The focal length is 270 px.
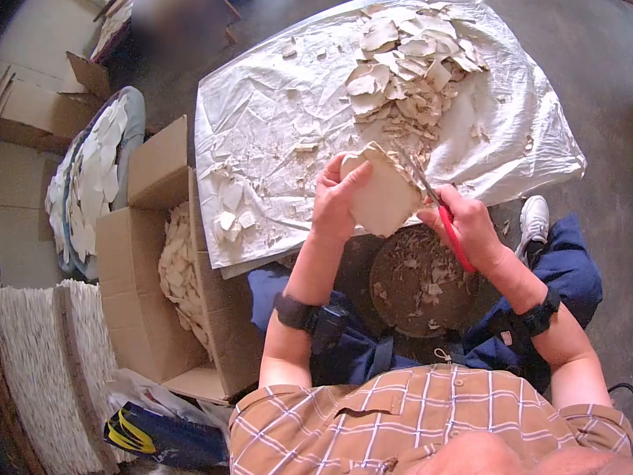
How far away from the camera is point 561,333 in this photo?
214mm

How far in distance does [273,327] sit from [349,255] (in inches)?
17.99

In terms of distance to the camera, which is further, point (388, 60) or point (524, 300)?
point (388, 60)

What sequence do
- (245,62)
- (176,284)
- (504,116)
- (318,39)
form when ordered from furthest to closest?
(176,284), (245,62), (318,39), (504,116)

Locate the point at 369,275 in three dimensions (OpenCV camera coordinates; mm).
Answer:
(147, 107, 749)

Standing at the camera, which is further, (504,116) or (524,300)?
(504,116)

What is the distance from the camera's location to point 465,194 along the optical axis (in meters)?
0.413

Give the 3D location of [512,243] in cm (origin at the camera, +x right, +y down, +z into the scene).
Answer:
(54.6, 1.4, 61.8)

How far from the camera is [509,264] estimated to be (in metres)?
0.258

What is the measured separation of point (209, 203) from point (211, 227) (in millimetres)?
59

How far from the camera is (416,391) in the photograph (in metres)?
0.239

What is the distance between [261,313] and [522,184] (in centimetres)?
50.7

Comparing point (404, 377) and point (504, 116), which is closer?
point (404, 377)

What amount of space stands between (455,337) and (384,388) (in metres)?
0.353

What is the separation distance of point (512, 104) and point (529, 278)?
0.362m

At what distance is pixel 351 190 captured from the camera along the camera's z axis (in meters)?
0.309

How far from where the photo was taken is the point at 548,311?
0.229m

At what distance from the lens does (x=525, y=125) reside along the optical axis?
0.370 m

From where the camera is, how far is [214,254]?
0.604m

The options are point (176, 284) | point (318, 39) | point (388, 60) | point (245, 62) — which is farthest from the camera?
point (176, 284)

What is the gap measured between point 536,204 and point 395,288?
477 millimetres

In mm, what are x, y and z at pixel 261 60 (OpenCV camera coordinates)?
(-164, -469, 606)

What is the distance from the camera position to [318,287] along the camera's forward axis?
0.337 metres
